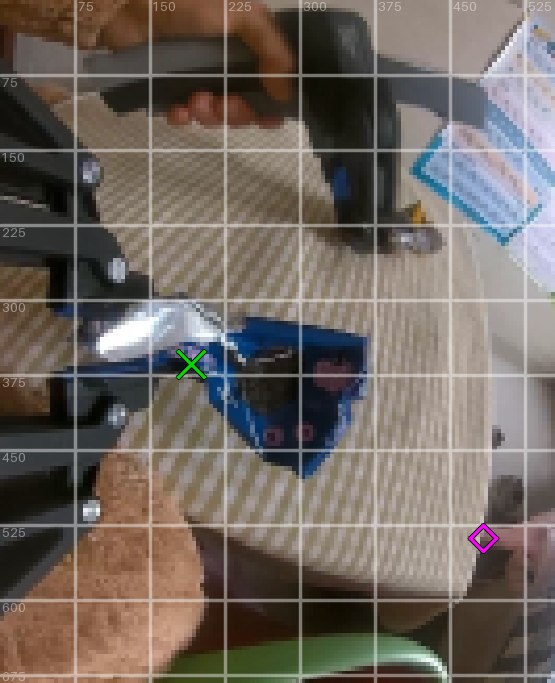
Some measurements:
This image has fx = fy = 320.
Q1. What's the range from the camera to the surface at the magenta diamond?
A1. Around 256 millimeters.

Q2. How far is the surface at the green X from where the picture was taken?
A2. 99 millimeters or so.

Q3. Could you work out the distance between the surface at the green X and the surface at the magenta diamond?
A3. Around 387 millimeters.

